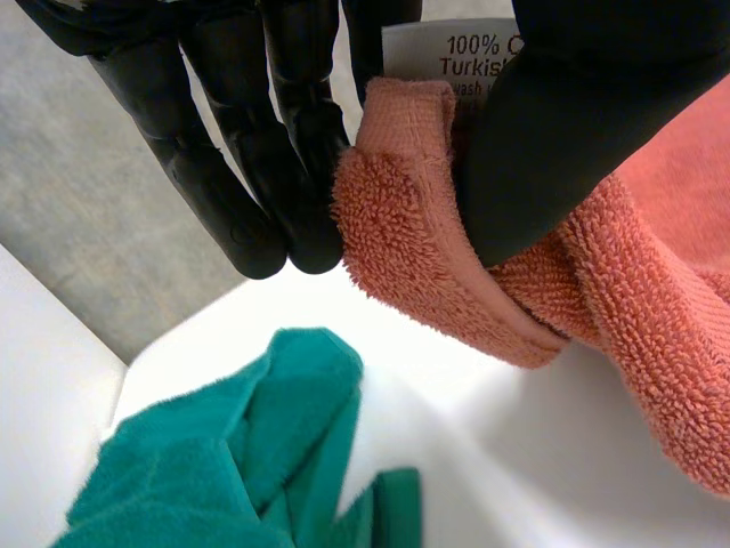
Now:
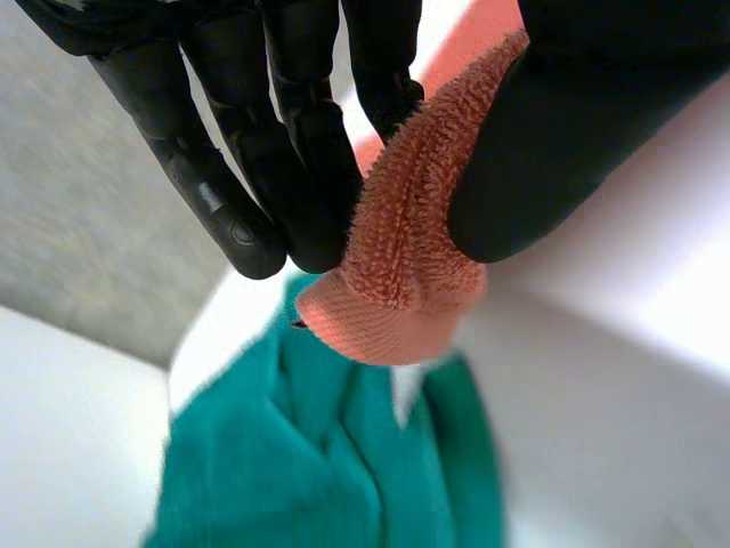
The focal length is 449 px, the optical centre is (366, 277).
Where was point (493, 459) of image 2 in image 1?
out of view
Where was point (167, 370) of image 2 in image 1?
[127, 365]
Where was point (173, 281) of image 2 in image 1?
[171, 284]
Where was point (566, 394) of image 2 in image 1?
out of view
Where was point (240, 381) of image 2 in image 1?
[203, 410]
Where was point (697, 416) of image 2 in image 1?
out of view
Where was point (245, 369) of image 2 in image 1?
[213, 400]
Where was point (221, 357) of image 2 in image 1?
[188, 374]
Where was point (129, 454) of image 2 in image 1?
[60, 436]
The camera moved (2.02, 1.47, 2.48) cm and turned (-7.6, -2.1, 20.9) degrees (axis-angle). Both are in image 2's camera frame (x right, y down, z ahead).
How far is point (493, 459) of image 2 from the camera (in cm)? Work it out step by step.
Match in image 1: out of view, so can't triangulate
Depth ~ 23.6 cm
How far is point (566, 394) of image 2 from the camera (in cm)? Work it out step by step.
Match in image 1: out of view, so can't triangulate
Depth ~ 22.6 cm
